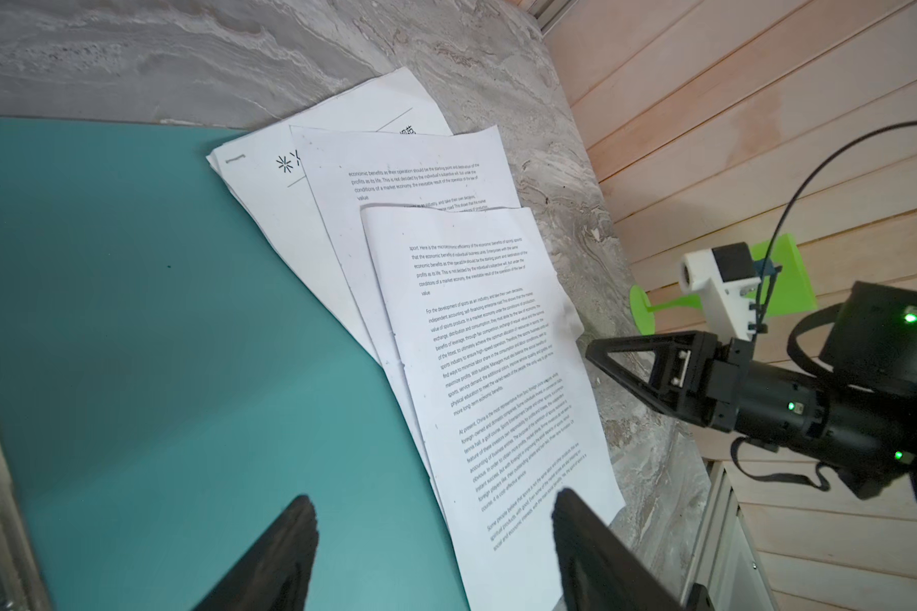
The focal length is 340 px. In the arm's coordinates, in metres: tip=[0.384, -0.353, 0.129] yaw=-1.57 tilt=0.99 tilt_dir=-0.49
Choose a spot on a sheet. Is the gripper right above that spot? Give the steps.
Sheet: at (472, 291)
Spot straight below the gripper: (304, 485)
Offset right in the image ≈ 0.120 m
Offset up in the image ≈ 0.133 m
Image right, in the arm's axes = (cos(yaw), sin(yaw)) = (cos(-1.57), sin(-1.57)) = (0.001, -1.000)
Image up, in the arm's axes = (-sin(yaw), cos(yaw)) = (1.000, 0.001)
Move = offset right × image right + offset up × image up = 0.120 × (0.001, -1.000) + 0.133 × (1.000, 0.001) = (0.133, -0.120) m
New position = tip + move = (0.384, -0.353) + (0.133, -0.120) = (0.517, -0.473) m
Distance to move = √(0.133² + (-0.120)²) = 0.179 m
Lined up (within 0.02 m)? 0.179 ≥ 0.02, so no
